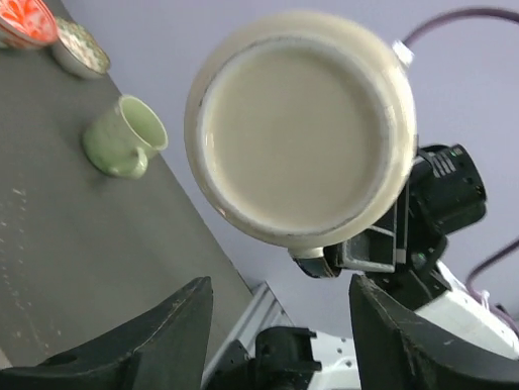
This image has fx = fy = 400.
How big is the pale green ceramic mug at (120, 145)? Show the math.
Physical size: about 11.6 cm
Edges: (98, 168), (153, 113)
Size in the image = sqrt((153 - 98)^2 + (168 - 113)^2) = 78 px
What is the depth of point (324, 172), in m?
0.147
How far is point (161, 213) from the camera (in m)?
0.647
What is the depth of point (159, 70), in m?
0.747
